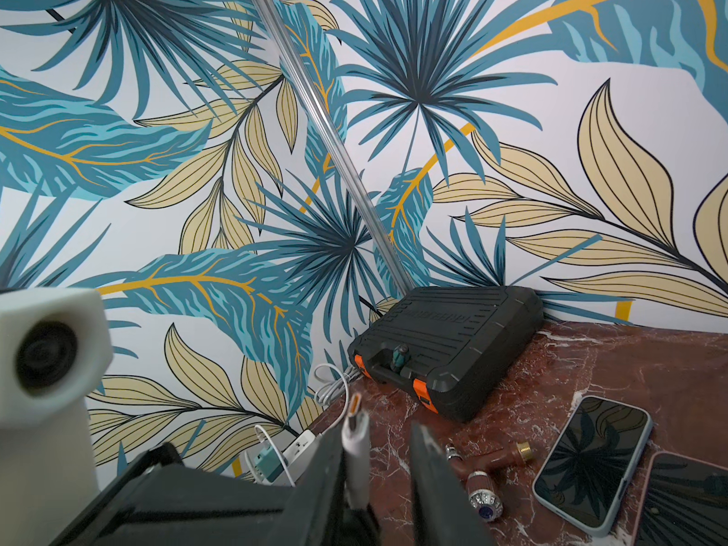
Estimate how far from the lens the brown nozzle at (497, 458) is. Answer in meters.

Approximately 0.384 meters.

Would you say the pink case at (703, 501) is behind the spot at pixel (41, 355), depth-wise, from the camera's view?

Yes.

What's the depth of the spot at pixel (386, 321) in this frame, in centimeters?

Approximately 77.6 centimeters.

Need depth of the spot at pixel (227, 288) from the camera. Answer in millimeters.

Approximately 695 millimeters.

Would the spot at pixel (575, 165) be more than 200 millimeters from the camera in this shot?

Yes.

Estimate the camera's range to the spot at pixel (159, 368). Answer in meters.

Approximately 0.628 meters.

